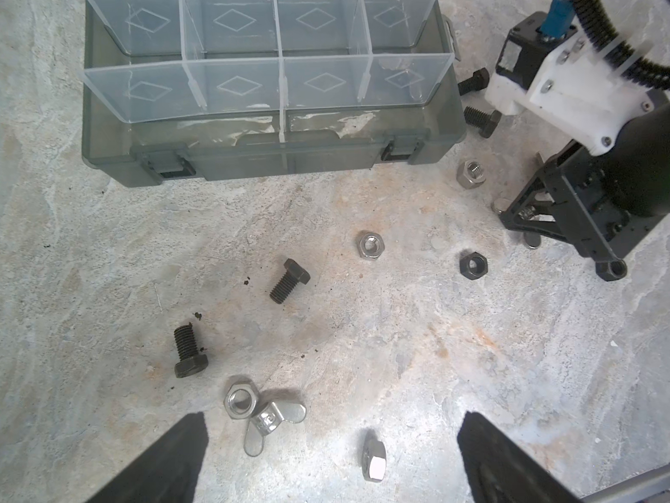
Q1. Which is closer to the gripper's fingertips, the black screw near 477,83 or the black hex nut near 474,263?
A1. The black hex nut

Q2. Please identify whether the black bolt near 294,275 or the silver nut near 471,177 is farther from the gripper's fingertips.
A2. The silver nut

